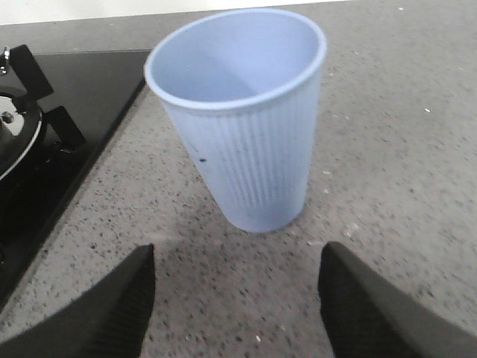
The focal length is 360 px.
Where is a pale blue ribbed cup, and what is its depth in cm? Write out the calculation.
Location: (235, 76)
Edge pixels: (211, 16), (306, 181)
Apparent size = sqrt((306 - 211)^2 + (181 - 16)^2) = 190 px
True size ≈ 10.3 cm
Depth = focal length * true size / apparent size = 360 * 10.3 / 190 = 19.5 cm
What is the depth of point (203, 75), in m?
0.206
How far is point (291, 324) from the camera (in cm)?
18.6
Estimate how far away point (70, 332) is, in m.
0.069
